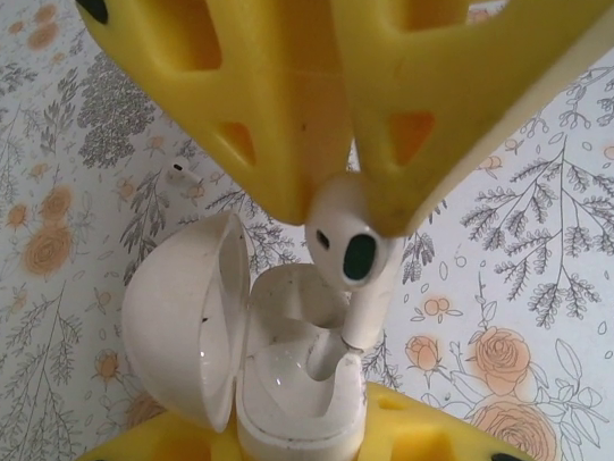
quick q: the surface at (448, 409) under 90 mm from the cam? nope
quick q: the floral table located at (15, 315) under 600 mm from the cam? yep
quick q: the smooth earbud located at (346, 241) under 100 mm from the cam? yep
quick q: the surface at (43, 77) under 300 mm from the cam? nope
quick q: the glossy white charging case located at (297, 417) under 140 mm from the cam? yep
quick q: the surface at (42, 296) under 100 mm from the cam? nope
